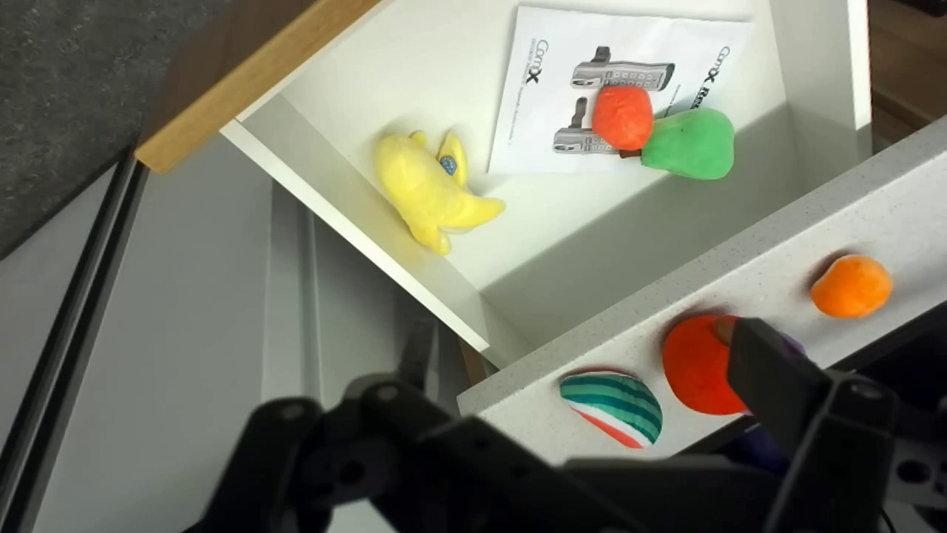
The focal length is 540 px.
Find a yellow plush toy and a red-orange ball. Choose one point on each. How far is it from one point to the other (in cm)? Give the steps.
Yellow plush toy: pixel (422, 178), depth: about 45.7 cm
Red-orange ball: pixel (623, 117), depth: about 47.4 cm
Difference across the image: about 18.3 cm
Depth difference = 47.4 - 45.7 = 1.7 cm
Distance = sqrt(difference across the image^2 + depth difference^2) = sqrt(18.3^2 + 1.7^2) = 18.4 cm
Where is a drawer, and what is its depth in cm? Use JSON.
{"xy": [612, 252], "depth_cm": 60.4}
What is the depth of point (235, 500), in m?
0.085
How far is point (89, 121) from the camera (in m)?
1.092
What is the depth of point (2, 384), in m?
0.692
